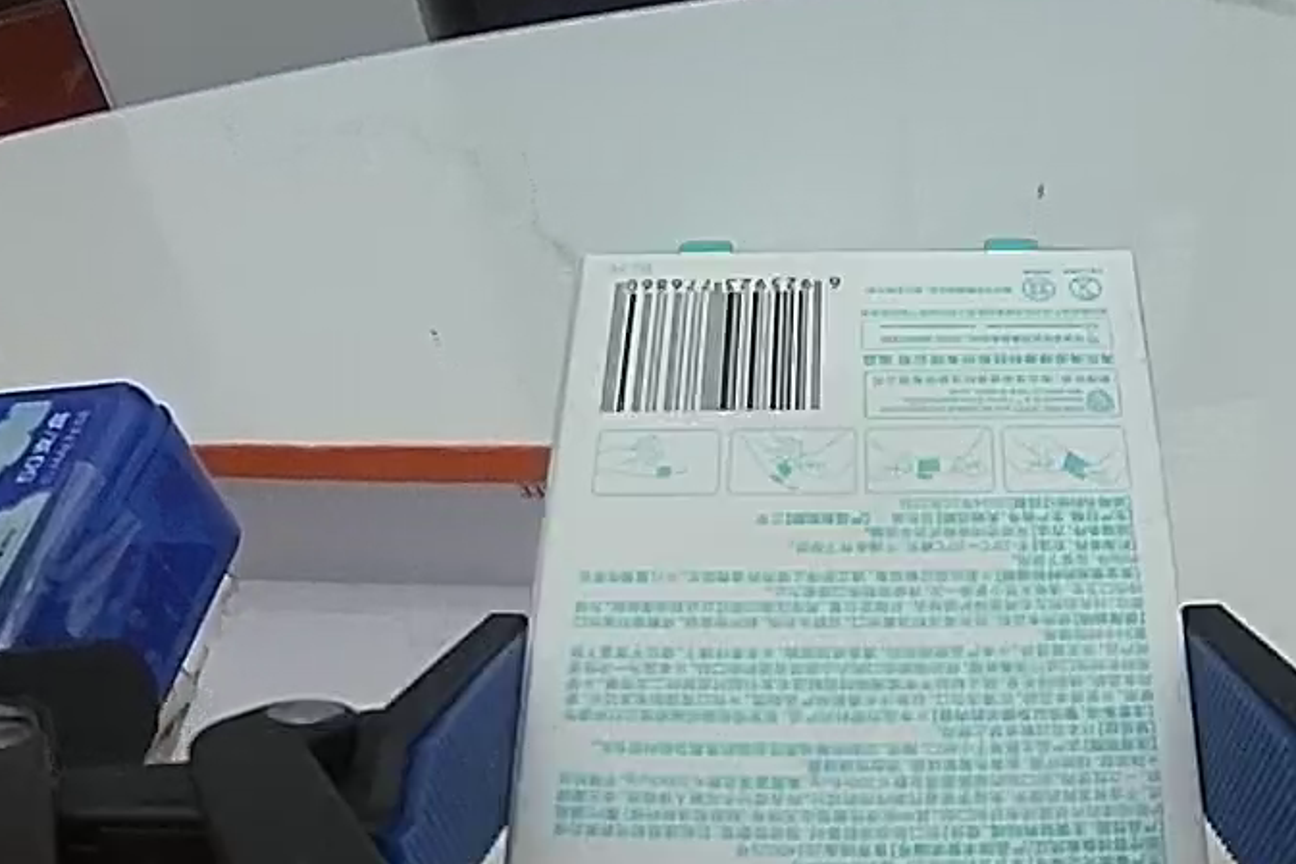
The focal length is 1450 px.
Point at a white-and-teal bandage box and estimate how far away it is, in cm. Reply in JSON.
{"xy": [869, 601], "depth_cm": 13.4}
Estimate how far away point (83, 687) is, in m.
0.155
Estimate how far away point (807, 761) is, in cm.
12.4
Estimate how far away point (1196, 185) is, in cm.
43.4
